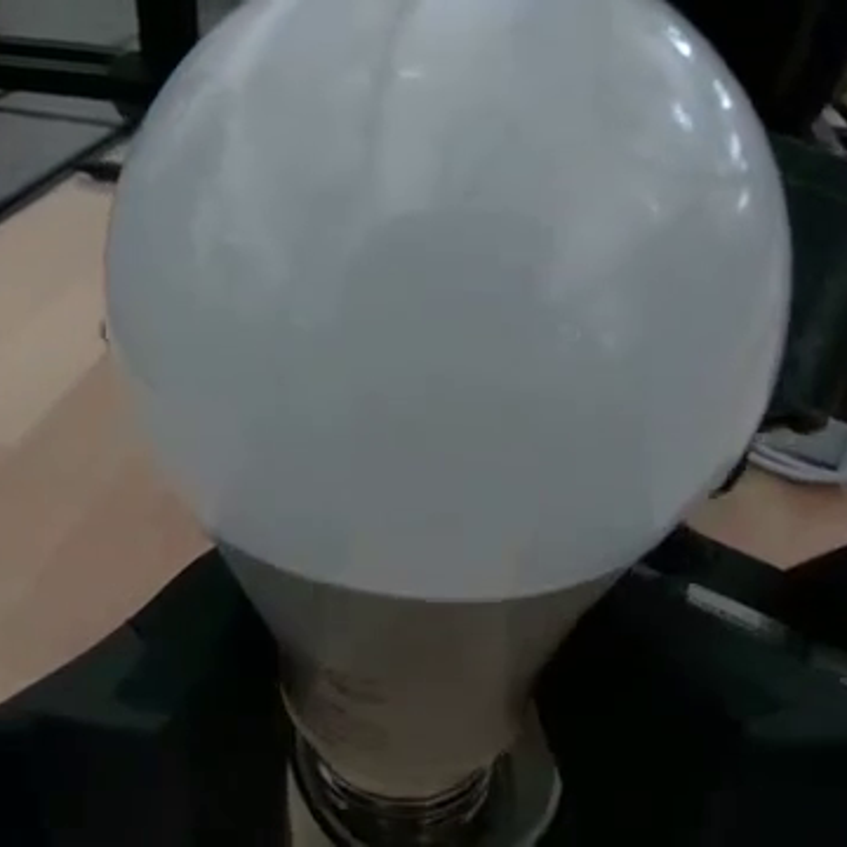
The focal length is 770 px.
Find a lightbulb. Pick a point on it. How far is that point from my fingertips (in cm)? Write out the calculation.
Where the fingertips would meet: pixel (395, 558), depth: about 10.9 cm
Lightbulb: pixel (450, 224), depth: about 5.0 cm
Forward = object depth - fingertip depth = 5.0 - 10.9 = -5.9 cm
Right of the fingertips: about -0.2 cm
Down from the fingertips: about -3.2 cm
Total distance = sqrt(forward^2 + right^2 + down^2) = sqrt((-5.9)^2 + (-0.2)^2 + (-3.2)^2) = 6.7 cm
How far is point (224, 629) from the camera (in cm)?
7.6
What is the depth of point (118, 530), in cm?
24.2
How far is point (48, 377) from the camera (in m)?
0.306
